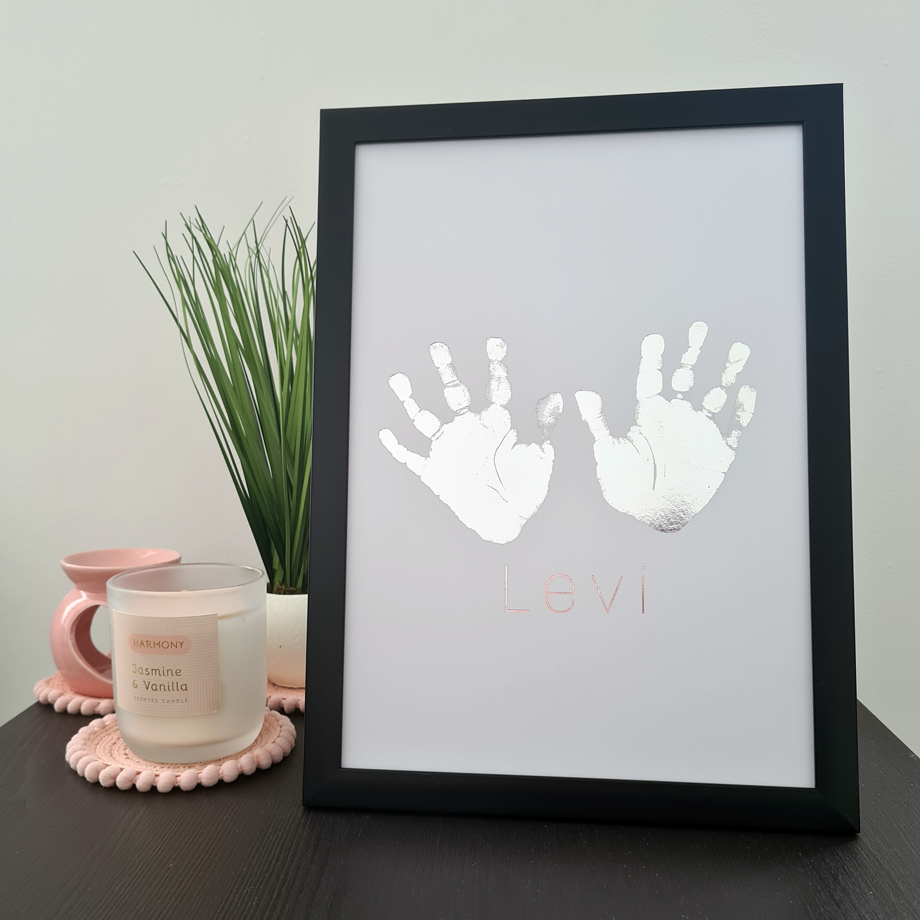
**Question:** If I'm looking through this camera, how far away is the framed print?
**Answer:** The framed print sits about 417 mm away.

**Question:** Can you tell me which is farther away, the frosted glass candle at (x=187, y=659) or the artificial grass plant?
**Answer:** The artificial grass plant lies farther out.

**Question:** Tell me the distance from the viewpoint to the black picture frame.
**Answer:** Depth: 402 mm.

